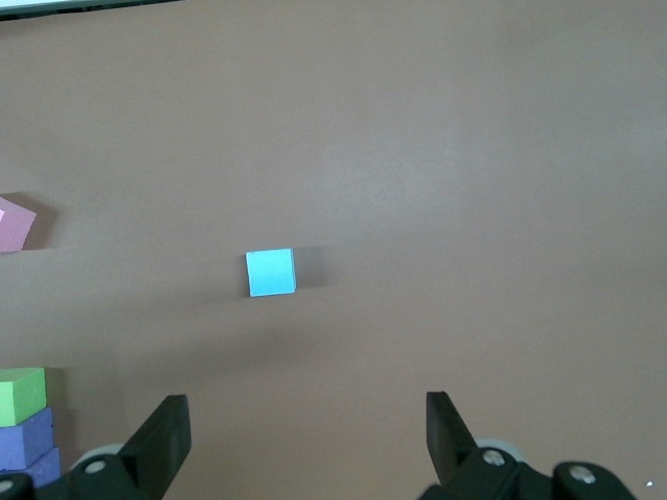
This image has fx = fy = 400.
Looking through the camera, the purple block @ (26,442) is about 53.2 centimetres away.
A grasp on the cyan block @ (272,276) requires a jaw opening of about 6.0 centimetres.
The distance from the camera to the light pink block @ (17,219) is 54.0 centimetres.
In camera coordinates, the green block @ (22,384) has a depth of 54.0 centimetres.
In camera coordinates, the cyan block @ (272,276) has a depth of 53.2 centimetres.
